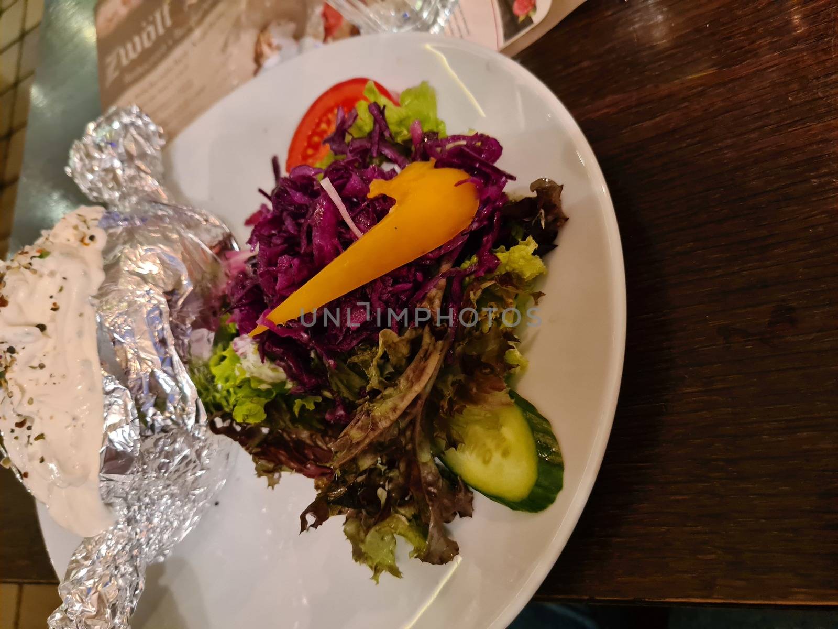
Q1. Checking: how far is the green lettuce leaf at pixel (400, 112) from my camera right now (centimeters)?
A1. 23.6 cm

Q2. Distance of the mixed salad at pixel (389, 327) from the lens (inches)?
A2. 8.0 in

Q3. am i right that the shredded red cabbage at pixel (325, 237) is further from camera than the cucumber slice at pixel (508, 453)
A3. yes

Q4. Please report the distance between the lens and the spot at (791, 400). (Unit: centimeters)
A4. 16.6 cm

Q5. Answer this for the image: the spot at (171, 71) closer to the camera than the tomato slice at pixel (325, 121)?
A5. no

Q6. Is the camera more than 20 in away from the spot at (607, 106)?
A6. no

